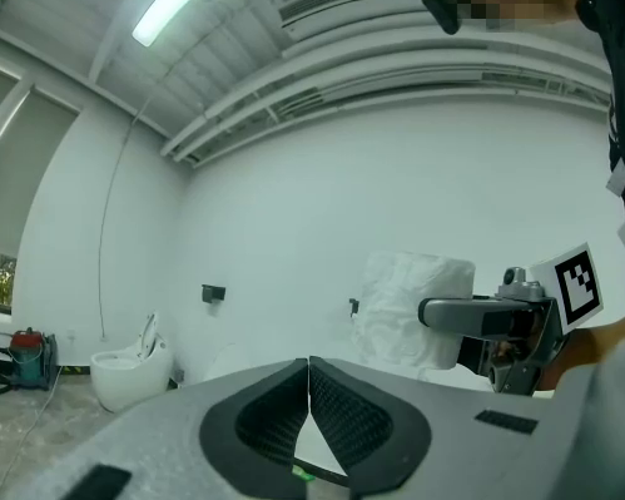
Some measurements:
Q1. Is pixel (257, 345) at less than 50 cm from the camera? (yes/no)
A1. no

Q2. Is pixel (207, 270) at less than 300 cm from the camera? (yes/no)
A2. yes

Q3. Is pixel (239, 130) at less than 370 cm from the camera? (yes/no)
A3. yes

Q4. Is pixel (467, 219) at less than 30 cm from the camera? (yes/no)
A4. no

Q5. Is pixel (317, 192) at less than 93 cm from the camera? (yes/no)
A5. no

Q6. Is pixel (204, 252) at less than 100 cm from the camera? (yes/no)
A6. no

